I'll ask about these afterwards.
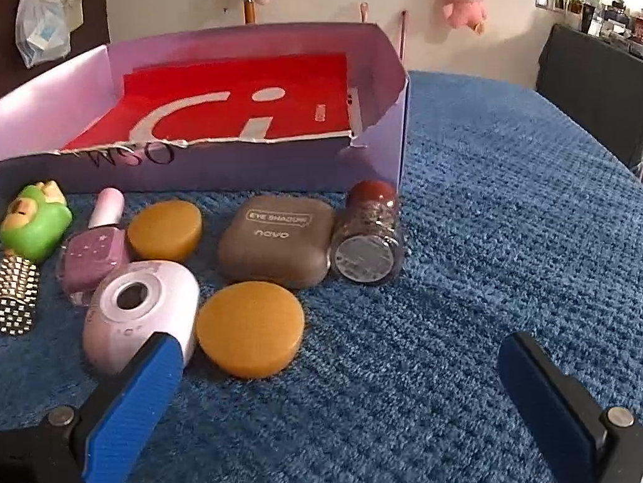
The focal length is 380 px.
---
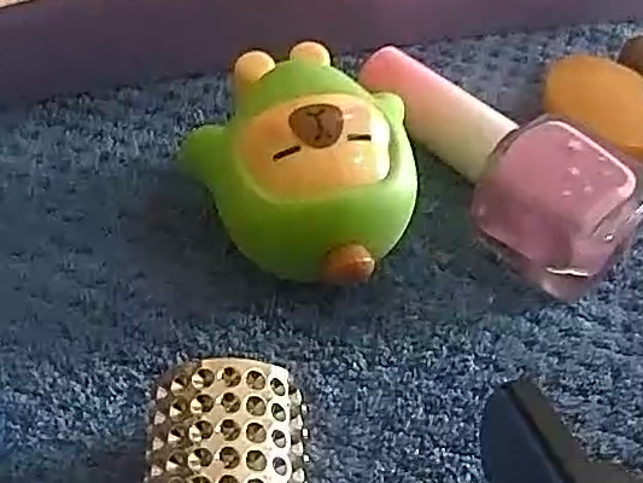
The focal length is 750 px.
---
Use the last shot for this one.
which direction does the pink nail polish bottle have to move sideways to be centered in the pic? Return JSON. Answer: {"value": "left"}
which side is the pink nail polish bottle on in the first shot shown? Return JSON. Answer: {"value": "left"}
